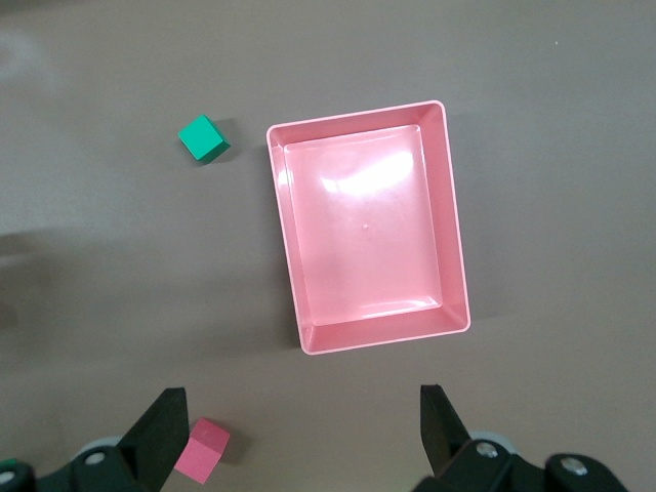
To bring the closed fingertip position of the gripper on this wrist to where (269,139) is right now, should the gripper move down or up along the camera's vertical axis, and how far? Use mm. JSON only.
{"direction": "up", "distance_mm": 204}

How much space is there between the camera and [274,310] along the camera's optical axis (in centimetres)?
65.4

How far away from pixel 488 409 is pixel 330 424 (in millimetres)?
271

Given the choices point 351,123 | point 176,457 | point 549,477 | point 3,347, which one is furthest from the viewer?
point 3,347

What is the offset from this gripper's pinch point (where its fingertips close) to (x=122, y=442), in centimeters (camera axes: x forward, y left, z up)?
(-4.8, 5.1, 0.2)

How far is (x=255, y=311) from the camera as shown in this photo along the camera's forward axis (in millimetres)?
654

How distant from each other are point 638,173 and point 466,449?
0.71 meters

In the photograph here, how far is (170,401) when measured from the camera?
13.7 cm

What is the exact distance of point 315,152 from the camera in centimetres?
62.3

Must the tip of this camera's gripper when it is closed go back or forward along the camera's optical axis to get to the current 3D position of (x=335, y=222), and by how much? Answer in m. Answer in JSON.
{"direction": "forward", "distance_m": 0.473}

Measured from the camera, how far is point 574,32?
0.60m

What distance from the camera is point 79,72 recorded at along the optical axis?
610 mm

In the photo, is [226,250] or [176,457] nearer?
[176,457]

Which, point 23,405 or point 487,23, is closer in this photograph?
point 487,23

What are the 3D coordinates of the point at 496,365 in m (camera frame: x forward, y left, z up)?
(0.664, -0.279, -0.198)

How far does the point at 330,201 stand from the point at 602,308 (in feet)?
1.59

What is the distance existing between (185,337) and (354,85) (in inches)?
19.34

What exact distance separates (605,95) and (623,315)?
0.36 meters

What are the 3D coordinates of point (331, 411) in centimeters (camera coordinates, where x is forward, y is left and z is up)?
(67.4, -0.2, -27.9)

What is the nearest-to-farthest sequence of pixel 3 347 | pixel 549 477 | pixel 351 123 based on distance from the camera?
pixel 549 477 → pixel 351 123 → pixel 3 347

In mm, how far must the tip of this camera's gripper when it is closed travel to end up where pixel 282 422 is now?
571

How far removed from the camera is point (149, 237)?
0.64 metres

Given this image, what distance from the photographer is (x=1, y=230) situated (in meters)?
0.64

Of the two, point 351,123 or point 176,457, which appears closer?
point 176,457

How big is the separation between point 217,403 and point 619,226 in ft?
2.38

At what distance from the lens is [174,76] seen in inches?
24.08

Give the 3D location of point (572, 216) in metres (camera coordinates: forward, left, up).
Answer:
(0.635, -0.390, 0.050)
